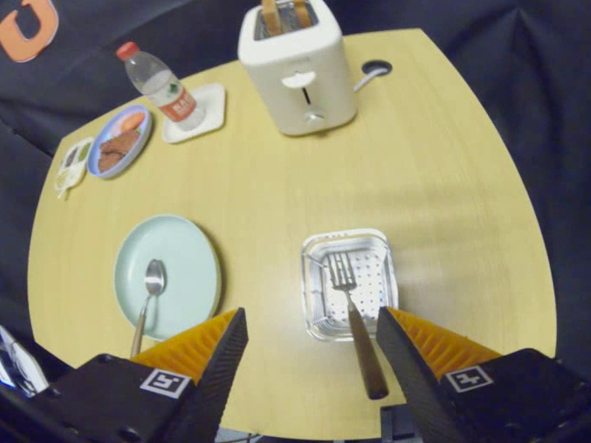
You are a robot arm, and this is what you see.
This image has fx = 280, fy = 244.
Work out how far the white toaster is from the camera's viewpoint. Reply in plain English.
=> Roughly 0.254 m.
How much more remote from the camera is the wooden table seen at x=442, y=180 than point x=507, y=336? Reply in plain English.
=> I'd say 0.091 m.
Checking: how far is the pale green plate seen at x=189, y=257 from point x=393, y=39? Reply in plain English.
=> That's roughly 0.592 m.
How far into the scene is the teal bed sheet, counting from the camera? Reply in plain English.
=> I don't see the teal bed sheet anywhere in the frame.
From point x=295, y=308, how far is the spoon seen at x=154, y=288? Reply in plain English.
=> 0.214 m
